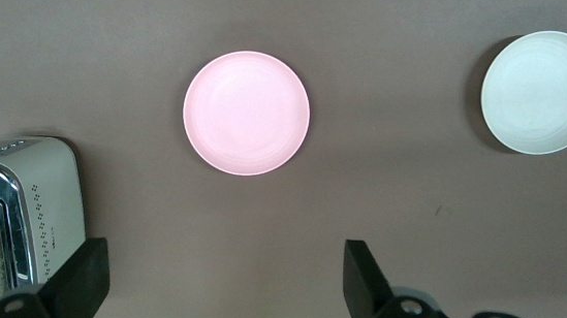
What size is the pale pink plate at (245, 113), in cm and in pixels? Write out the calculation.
Real size ≈ 19.9 cm
Edge pixels: (183, 113), (309, 113)
Size in the image = 309 − 183 = 126 px
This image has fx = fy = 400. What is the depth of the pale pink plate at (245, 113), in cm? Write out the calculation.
Distance from the camera = focal length × real size / size in the image = 400 × 19.9 / 126 = 63.2 cm
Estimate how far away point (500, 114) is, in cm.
64.4
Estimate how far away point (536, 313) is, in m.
0.709
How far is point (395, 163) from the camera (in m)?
0.670
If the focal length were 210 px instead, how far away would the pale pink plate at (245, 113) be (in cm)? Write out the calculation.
Distance from the camera = focal length × real size / size in the image = 210 × 19.9 / 126 = 33.2 cm
